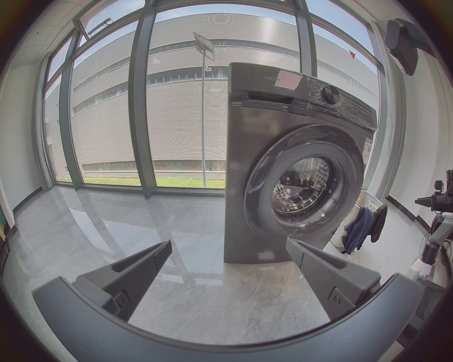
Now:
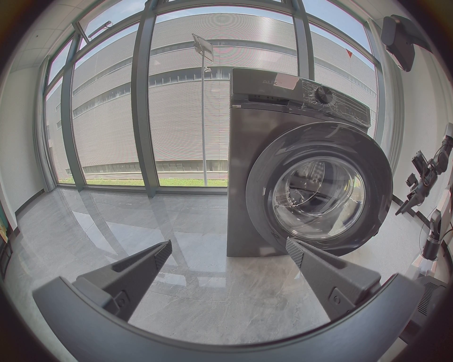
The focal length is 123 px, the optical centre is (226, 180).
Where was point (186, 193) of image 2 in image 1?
[184, 194]
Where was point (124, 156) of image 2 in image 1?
[122, 155]
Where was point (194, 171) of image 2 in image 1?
[193, 171]
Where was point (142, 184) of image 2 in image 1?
[139, 184]
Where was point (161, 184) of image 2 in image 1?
[158, 184]
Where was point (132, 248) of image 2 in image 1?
[127, 250]
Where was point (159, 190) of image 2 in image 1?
[156, 191]
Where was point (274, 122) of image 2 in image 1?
[276, 122]
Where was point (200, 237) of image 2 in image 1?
[197, 241]
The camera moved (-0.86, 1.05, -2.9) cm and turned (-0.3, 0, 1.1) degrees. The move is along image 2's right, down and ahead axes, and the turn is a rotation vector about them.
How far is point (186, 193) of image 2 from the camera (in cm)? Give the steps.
Match in image 1: (184, 194)
Lens distortion: small
With the camera's turn undone = (184, 194) rotated by (0.3, 0, -1.1) degrees = (184, 194)
Disparity in x = 184 − 186 = -2 px, too small to triangulate
Depth ≈ 121.9 cm
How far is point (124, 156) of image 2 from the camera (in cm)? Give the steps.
Match in image 1: (122, 155)
Lens distortion: too large to triangulate
Depth ≈ 110.2 cm
